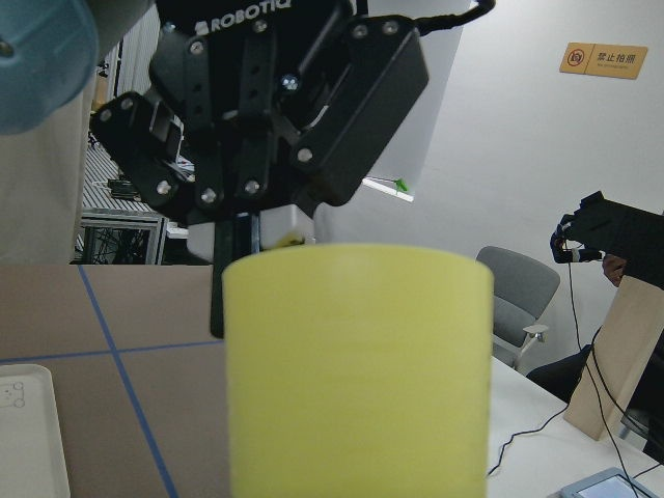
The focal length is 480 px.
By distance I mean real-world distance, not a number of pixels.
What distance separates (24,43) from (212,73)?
0.088m

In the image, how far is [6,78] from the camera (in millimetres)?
197

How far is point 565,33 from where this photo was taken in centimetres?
258.3

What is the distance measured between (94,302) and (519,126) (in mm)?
2535

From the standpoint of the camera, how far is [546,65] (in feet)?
8.761

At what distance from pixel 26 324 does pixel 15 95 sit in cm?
79.5

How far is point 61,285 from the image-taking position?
1.023m

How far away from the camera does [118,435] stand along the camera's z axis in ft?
2.155

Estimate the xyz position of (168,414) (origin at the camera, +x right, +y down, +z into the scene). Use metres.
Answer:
(-0.247, 0.251, 0.720)

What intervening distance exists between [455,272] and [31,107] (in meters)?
0.208

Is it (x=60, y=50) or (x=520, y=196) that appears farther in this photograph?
(x=520, y=196)

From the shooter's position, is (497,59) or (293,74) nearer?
(293,74)

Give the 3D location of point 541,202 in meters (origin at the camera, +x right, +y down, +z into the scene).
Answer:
(1.162, -0.249, 2.683)

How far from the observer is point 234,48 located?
0.564 ft

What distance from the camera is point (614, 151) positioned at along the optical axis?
239.2 cm

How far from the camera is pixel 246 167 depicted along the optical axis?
156mm

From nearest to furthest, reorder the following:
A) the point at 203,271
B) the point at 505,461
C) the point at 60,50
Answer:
the point at 60,50 < the point at 505,461 < the point at 203,271

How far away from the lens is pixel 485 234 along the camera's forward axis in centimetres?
295.5

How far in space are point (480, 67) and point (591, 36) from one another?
672 mm

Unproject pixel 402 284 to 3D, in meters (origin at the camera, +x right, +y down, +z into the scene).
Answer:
(0.015, 0.008, 0.108)

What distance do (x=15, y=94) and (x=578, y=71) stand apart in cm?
286.6

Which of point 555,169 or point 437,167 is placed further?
point 437,167

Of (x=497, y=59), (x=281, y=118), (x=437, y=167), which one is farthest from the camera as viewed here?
(x=437, y=167)
